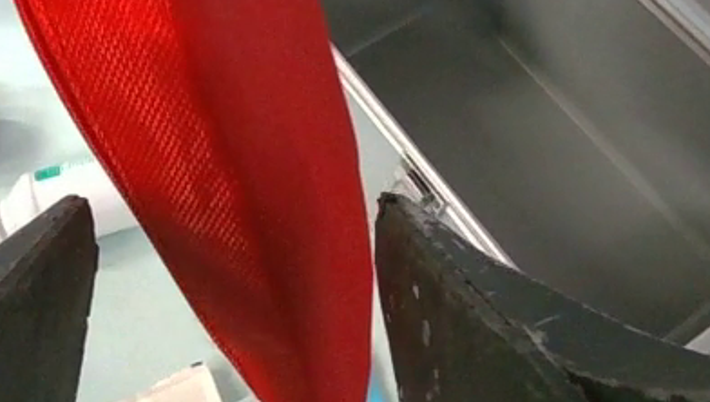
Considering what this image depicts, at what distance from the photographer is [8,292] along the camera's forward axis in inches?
3.64

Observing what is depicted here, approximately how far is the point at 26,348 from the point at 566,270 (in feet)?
1.31

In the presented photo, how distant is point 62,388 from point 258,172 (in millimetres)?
46

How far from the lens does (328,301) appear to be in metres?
0.16

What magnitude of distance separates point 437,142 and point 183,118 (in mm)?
376

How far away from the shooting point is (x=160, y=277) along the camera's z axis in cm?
43.3

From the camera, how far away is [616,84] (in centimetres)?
45.9

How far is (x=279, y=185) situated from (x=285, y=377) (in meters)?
0.04

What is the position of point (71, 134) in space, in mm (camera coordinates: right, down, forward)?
(-173, -40, 456)

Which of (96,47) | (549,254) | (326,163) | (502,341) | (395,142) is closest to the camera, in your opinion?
(502,341)

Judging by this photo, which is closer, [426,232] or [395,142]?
[426,232]

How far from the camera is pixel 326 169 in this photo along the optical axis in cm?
15.8

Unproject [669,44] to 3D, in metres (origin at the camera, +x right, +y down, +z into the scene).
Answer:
(0.156, -0.080, 0.412)

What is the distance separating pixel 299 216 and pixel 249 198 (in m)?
0.02

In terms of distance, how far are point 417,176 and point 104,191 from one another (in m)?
0.17

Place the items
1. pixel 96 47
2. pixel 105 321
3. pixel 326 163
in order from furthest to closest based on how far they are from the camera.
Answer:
pixel 105 321 → pixel 326 163 → pixel 96 47

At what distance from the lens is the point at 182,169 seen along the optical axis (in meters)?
0.12

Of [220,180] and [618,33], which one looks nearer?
[220,180]

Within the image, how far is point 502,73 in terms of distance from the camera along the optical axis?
0.51 meters

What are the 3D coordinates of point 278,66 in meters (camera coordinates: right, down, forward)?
(-0.014, -0.024, 0.137)

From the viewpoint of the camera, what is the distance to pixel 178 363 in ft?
1.37

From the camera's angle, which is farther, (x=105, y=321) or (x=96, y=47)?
(x=105, y=321)

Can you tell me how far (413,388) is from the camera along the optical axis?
12.3cm
